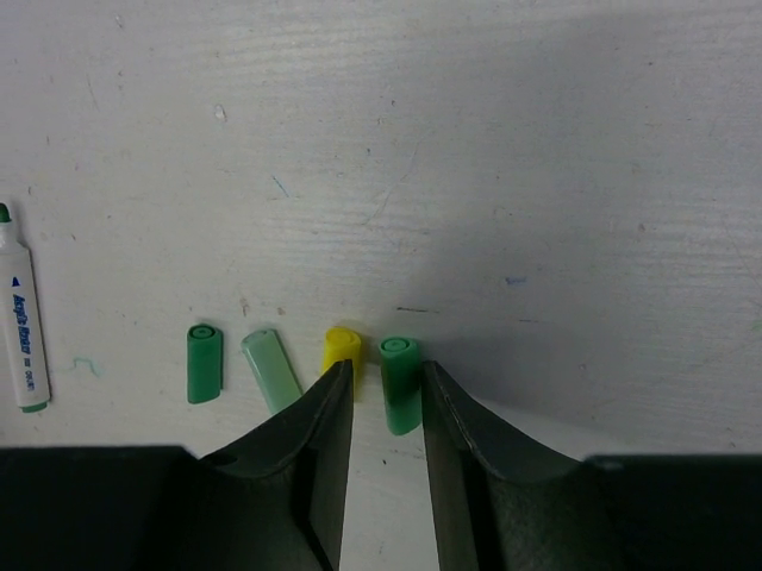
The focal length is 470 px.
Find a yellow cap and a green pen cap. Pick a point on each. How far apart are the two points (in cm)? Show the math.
Yellow cap: pixel (342, 342), depth ≈ 15.1 cm
Green pen cap: pixel (263, 350), depth ≈ 16.5 cm
Difference in the image plane ≈ 2.9 cm
Depth difference = 16.5 − 15.1 = 1.4 cm
Distance = √(difference in the image plane² + depth difference²) = √(2.9² + 1.4²) = 3.2 cm
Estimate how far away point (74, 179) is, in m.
0.172
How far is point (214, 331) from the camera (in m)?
0.175
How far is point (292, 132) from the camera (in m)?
0.135
